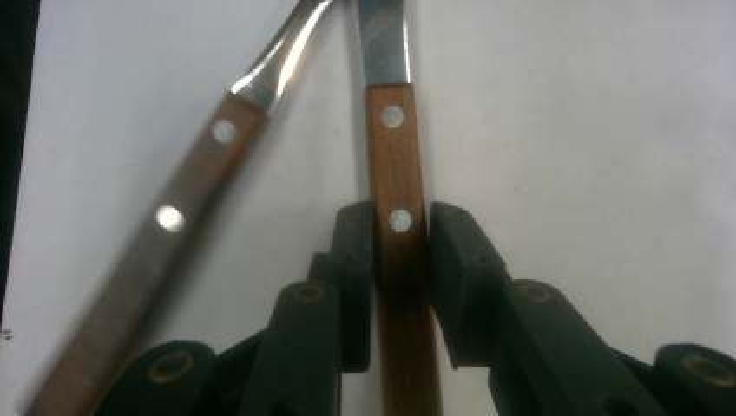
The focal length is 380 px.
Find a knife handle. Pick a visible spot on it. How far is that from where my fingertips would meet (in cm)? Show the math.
Where the fingertips would meet: pixel (397, 230), depth ≈ 11.2 cm
Knife handle: pixel (101, 347), depth ≈ 8.9 cm
Forward = object depth − fingertip depth = 8.9 − 11.2 = -2.3 cm
Right of the fingertips ≈ -7.2 cm
Down from the fingertips ≈ 2.7 cm
Straight-line distance = √(forward² + right² + down²) = √((-2.3)² + (-7.2)² + 2.7²) = 8.0 cm
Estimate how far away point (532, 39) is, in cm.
11.7
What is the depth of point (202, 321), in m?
0.108
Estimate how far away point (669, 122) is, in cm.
11.8
